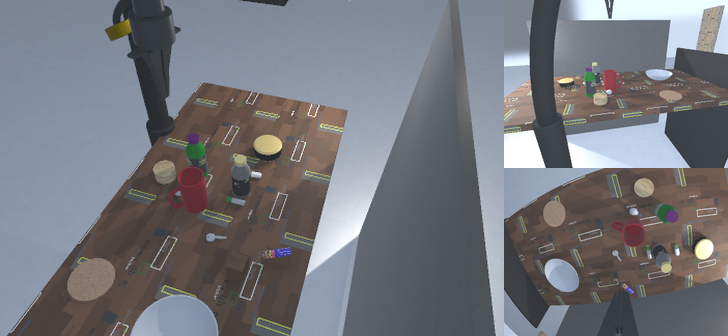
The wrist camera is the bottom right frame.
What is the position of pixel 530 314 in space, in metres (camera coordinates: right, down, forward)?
(-0.453, 0.315, 0.529)

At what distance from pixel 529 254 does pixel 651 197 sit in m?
0.58

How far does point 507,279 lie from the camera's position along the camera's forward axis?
0.46 m

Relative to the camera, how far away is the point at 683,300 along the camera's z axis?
0.66 meters

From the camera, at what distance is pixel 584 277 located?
548 millimetres

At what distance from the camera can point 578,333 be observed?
2.136ft

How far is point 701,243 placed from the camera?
0.39 meters

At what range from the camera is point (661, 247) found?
1.372ft

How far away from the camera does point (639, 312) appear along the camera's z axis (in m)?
0.69

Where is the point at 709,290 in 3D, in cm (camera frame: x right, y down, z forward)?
(57.8, 23.5, 64.0)

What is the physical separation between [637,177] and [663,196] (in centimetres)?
10.4

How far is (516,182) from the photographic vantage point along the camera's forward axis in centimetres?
104.1

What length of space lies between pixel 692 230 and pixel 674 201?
126mm

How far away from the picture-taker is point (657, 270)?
49.5 centimetres

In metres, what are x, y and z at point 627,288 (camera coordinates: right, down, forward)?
(0.048, 0.152, 0.526)
